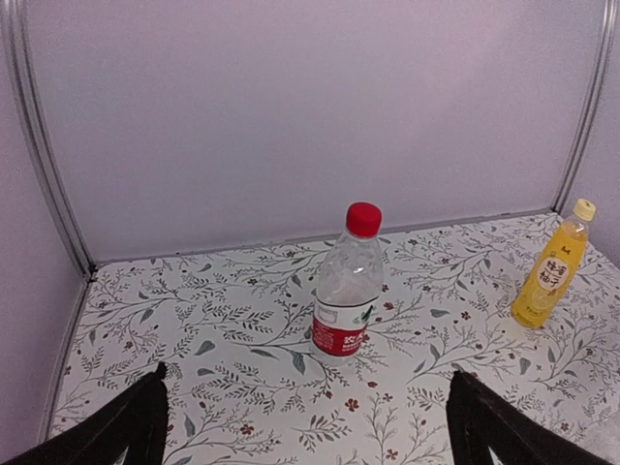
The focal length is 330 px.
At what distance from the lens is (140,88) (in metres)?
0.426

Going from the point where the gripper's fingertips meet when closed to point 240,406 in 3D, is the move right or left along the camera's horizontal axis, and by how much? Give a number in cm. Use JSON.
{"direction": "left", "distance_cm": 8.0}

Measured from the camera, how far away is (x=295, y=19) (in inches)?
16.52

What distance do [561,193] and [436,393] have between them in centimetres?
74.5

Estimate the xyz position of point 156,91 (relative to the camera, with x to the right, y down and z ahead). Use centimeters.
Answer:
(-22.7, -20.7, 43.5)

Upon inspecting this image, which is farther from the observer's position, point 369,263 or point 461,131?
point 461,131

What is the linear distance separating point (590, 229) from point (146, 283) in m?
1.050

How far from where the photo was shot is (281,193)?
0.579 meters

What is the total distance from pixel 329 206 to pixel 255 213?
0.139 m

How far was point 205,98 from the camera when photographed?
1.511 ft

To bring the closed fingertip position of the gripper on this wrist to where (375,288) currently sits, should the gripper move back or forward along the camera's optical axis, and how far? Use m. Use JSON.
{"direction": "forward", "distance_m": 0.241}

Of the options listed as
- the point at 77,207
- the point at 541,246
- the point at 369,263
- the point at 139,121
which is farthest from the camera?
the point at 541,246

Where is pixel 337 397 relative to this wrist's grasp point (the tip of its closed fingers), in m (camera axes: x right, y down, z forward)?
(0.037, 0.155, 0.273)

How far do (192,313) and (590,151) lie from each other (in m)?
0.997

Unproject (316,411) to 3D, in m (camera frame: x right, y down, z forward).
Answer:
(0.011, 0.217, 0.351)

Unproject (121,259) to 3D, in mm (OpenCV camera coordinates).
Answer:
(-365, 61, 580)

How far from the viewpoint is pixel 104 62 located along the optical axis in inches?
15.24

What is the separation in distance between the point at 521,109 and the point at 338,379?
64.3 cm

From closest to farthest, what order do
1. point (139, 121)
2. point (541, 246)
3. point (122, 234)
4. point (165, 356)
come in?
point (165, 356), point (139, 121), point (122, 234), point (541, 246)

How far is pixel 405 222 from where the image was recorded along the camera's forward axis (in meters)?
0.679

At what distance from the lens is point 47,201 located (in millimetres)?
454

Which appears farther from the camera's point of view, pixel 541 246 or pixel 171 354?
pixel 541 246

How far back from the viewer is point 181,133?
481 mm

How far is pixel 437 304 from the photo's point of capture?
1.603 feet

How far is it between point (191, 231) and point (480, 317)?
521mm

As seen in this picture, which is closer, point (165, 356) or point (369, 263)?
point (369, 263)

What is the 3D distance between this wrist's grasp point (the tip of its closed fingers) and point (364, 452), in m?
0.298
